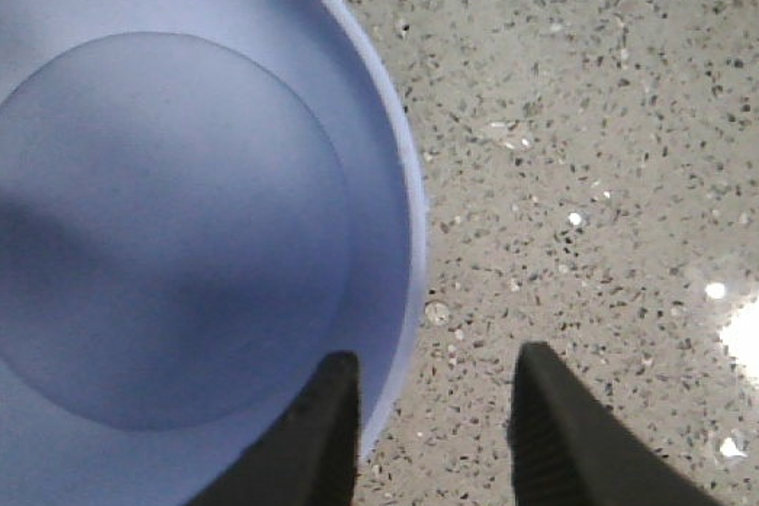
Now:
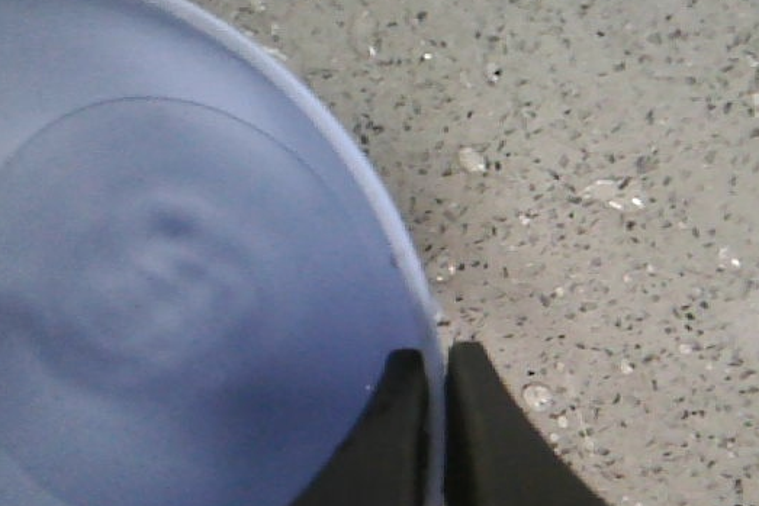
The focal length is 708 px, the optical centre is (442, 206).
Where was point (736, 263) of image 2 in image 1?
[606, 194]
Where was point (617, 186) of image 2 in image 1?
[507, 127]
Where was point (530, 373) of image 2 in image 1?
[431, 292]
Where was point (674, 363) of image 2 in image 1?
[554, 281]
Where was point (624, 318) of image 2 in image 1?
[512, 242]
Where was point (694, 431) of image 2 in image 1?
[571, 340]
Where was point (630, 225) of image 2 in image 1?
[518, 162]
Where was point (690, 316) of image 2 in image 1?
[567, 240]
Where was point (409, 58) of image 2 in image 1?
hidden
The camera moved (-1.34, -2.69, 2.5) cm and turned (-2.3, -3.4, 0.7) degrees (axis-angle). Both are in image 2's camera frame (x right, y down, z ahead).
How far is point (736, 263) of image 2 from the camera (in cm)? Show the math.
Same point in image 1: (606, 194)
Lens distortion: small
Corrected for the turn = (606, 194) rotated by (2.3, 3.4, -0.7) degrees = (651, 163)
Disparity in y = 163 − 263 = -100 px
Pixels from centre = 163 − 206 = -43 px
Depth = (focal length × move down − pixels from centre × move ahead) ÷ disparity = (708 × (-2.69) − (-43) × 2.5) ÷ (-100) = (-1904.52 − (-107.5)) ÷ (-100) = -1797.02 ÷ (-100) = 18.0 cm
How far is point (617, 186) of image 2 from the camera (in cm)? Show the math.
Same point in image 1: (507, 127)
Lens distortion: small
Corrected for the turn = (507, 127) rotated by (2.3, 3.4, -0.7) degrees = (549, 96)
Disparity in y = 96 − 186 = -90 px
Pixels from centre = 96 − 206 = -110 px
Depth = (focal length × move down − pixels from centre × move ahead) ÷ disparity = (708 × (-2.69) − (-110) × 2.5) ÷ (-90) = (-1904.52 − (-275)) ÷ (-90) = -1629.52 ÷ (-90) = 18.1 cm
